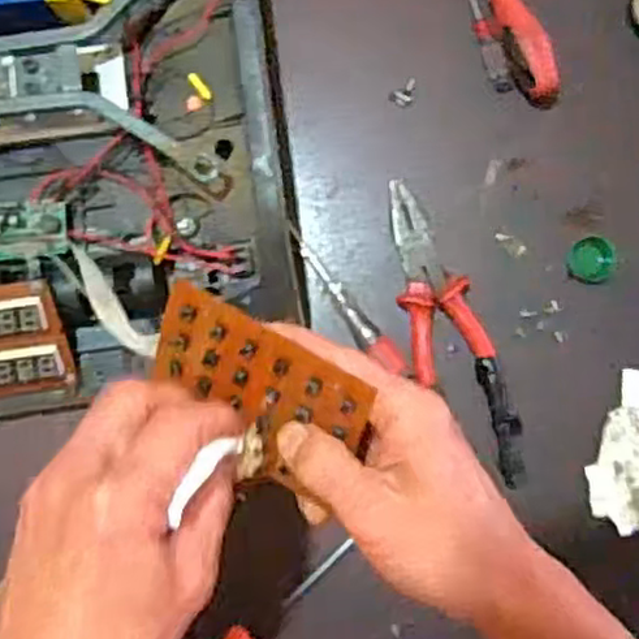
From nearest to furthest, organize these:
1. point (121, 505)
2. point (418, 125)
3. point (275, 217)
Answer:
point (121, 505) < point (275, 217) < point (418, 125)

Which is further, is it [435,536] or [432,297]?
[432,297]

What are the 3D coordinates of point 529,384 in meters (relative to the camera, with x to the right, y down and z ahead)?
(0.142, 0.044, 0.571)

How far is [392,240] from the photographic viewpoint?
57.8cm

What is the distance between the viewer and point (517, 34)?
558 millimetres

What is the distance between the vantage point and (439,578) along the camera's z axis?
35.2 cm

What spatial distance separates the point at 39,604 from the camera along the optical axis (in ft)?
1.10

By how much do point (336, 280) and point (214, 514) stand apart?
0.761 ft

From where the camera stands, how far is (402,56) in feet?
1.94

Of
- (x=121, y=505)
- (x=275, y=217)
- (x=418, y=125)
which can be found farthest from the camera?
(x=418, y=125)

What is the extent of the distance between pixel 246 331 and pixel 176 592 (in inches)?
4.42

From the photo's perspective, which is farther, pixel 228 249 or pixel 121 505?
pixel 228 249

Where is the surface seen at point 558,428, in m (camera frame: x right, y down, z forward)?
(0.161, 0.073, 0.566)

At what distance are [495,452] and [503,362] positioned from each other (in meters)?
0.06

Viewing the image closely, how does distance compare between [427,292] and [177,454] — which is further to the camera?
[427,292]

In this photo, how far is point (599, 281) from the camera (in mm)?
572

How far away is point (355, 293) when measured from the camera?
22.64 inches

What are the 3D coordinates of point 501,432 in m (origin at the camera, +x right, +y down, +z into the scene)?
(0.122, 0.075, 0.567)

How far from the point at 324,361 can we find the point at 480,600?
0.387 feet

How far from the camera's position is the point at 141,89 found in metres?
0.56

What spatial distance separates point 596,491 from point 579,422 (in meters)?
0.05

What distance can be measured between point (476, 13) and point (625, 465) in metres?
0.33

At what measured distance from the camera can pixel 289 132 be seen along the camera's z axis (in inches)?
23.44
